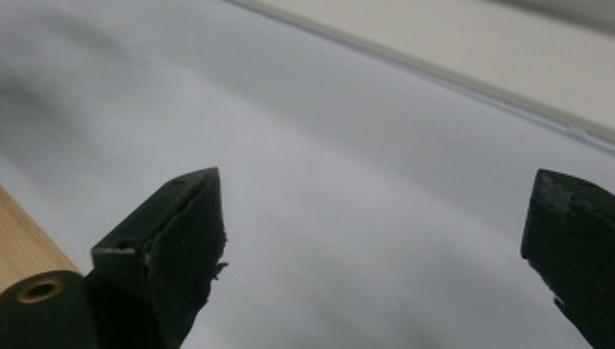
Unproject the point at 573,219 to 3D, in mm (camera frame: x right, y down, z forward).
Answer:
(53, 9, 77)

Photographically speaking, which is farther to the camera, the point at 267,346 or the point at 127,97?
the point at 127,97

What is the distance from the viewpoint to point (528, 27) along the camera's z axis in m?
0.263

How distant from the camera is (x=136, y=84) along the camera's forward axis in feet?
0.991

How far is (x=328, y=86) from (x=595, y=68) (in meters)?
0.164

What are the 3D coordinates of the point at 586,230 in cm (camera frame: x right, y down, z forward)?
(5.4, 1.1, 7.4)

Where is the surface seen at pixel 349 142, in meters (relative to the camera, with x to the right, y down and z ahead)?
(0.026, -0.019, 0.242)

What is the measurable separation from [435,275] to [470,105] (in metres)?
0.117

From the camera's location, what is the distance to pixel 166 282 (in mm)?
70

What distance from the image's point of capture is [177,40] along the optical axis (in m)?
0.330

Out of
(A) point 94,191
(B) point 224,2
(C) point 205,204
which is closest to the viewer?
(C) point 205,204

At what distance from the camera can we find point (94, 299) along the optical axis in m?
0.066

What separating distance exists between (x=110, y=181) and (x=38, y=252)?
52 mm

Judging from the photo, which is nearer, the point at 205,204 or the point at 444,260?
the point at 205,204

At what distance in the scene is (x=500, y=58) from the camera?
9.81 inches

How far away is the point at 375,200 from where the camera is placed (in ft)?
0.707

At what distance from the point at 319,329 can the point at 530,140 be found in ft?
0.517

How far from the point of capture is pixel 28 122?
0.963 feet

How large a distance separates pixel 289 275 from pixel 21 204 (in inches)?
6.75

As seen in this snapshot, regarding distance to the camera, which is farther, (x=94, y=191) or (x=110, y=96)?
(x=110, y=96)

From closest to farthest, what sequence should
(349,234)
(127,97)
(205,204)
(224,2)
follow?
1. (205,204)
2. (349,234)
3. (127,97)
4. (224,2)

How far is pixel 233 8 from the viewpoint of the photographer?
34.7 cm

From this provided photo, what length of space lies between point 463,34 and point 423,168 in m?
0.110
